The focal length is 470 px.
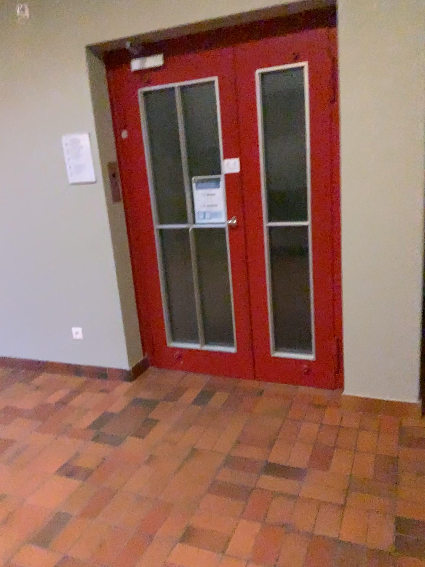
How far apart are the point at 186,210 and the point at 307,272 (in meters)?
0.89

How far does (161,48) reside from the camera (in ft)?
9.39

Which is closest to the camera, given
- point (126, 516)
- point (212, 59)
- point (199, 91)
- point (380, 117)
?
point (126, 516)

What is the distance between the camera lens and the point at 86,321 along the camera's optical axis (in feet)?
11.2

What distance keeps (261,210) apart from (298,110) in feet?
2.00

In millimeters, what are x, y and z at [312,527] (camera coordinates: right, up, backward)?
(409, -1017, -1914)

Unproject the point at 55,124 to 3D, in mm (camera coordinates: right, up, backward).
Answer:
(-1019, 999, -3068)

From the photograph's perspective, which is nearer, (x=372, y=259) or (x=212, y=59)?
(x=372, y=259)

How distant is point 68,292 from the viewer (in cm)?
340

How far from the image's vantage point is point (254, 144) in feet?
9.18

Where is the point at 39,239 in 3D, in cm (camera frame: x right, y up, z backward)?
(-124, 27, -338)

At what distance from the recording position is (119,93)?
10.0 ft

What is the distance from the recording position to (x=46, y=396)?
127 inches

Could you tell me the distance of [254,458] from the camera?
2.38m

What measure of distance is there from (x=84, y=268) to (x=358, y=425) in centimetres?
204

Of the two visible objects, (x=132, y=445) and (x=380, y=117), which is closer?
(x=380, y=117)

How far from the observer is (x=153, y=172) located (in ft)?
13.0

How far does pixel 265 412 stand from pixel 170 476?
2.46 ft

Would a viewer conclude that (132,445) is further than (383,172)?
Yes

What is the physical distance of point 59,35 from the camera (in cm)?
289

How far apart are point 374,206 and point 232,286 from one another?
1057 millimetres

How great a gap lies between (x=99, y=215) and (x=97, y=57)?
0.97 metres

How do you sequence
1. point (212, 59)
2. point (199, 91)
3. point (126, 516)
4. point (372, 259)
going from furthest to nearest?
1. point (199, 91)
2. point (212, 59)
3. point (372, 259)
4. point (126, 516)
